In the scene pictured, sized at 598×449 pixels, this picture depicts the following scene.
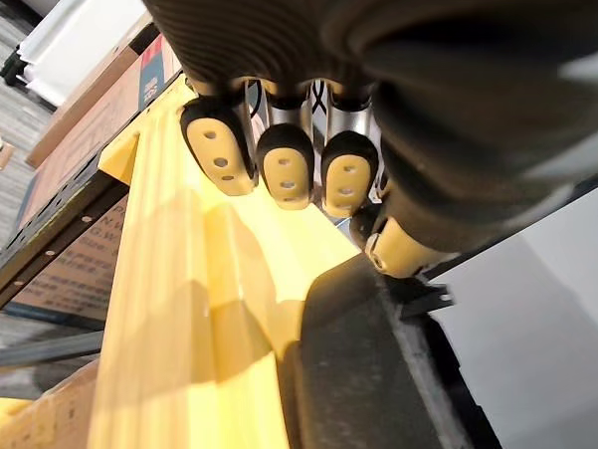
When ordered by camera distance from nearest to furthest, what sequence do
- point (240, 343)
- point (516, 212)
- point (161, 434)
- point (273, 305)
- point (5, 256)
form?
point (516, 212) < point (161, 434) < point (240, 343) < point (273, 305) < point (5, 256)

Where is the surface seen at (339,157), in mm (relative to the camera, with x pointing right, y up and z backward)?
(13, 20, -91)

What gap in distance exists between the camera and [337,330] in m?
0.115

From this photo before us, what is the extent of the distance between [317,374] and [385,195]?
0.072 m

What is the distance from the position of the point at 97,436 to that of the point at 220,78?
125mm

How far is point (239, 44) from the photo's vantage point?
2.65 inches

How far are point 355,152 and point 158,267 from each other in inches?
3.96

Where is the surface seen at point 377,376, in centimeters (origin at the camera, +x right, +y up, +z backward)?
(2.6, -5.0, -9.7)

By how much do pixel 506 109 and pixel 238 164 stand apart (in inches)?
3.35

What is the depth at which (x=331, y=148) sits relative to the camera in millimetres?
93

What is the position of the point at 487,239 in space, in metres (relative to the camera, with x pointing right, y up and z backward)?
(0.045, -0.003, -0.070)

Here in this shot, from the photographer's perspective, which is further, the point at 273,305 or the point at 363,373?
the point at 273,305

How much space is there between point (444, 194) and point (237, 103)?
67 millimetres

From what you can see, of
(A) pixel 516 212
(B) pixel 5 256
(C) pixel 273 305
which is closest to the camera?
(A) pixel 516 212

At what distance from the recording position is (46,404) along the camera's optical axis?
340mm

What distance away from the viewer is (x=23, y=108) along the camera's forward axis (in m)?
0.989

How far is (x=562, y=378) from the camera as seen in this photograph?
1.846 feet

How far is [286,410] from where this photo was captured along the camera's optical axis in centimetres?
13.0

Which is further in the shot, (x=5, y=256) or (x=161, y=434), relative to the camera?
(x=5, y=256)

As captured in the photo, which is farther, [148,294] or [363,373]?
[148,294]

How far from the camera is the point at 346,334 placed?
0.111m

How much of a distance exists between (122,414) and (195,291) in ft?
0.152

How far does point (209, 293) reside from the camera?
0.138 meters
